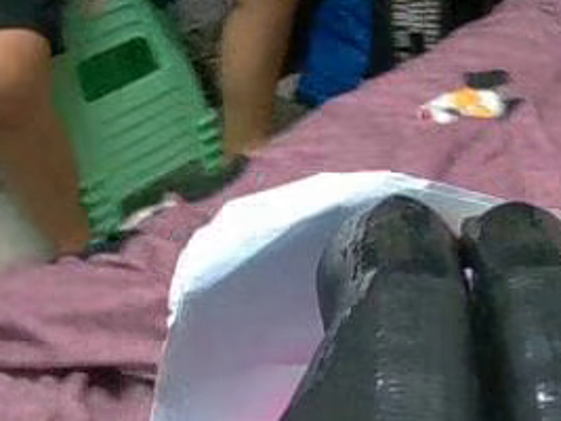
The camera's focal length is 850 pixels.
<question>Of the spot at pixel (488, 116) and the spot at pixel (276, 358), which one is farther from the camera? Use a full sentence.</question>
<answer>Of the pair the spot at pixel (276, 358) and the spot at pixel (488, 116), the one farther out is the spot at pixel (488, 116).</answer>
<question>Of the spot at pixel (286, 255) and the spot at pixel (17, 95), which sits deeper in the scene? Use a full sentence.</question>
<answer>In this photo, of the spot at pixel (286, 255) and the spot at pixel (17, 95), the more distant one is the spot at pixel (17, 95).</answer>
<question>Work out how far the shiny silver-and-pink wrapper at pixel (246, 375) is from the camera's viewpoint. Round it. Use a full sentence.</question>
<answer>Seen from the camera, the shiny silver-and-pink wrapper at pixel (246, 375) lies at a depth of 4 inches.</answer>
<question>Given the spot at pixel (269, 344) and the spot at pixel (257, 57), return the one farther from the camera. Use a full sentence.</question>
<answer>Between the spot at pixel (269, 344) and the spot at pixel (257, 57), the more distant from the lens is the spot at pixel (257, 57).</answer>
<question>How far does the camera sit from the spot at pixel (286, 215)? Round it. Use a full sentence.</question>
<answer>The spot at pixel (286, 215) sits 4 inches from the camera.</answer>
